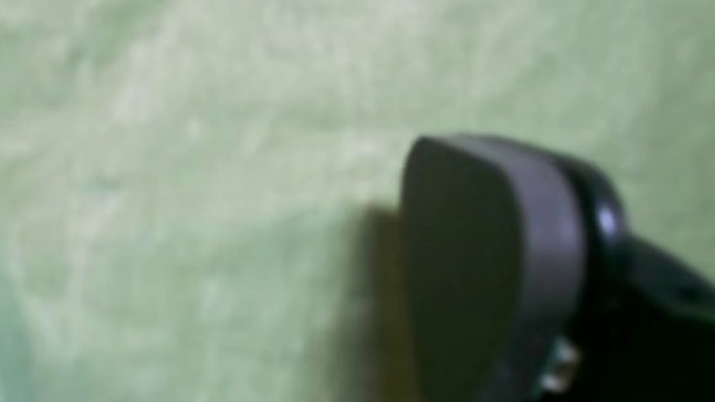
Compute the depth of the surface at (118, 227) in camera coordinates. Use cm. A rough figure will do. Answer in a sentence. Seen from the camera, the surface at (118, 227) lies at a depth of 12cm.
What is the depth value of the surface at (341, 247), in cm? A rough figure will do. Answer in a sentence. Along the camera's viewing axis, the surface at (341, 247) is 13cm out.
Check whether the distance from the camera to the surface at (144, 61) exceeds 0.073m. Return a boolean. true
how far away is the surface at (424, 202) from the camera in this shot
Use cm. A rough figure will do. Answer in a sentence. The range from the camera to the surface at (424, 202) is 10cm.
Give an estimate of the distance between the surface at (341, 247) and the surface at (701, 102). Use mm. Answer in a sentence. The estimated distance from the surface at (701, 102) to the surface at (341, 247) is 84mm.
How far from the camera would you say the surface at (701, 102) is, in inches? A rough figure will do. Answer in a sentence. The surface at (701, 102) sits 7in from the camera.
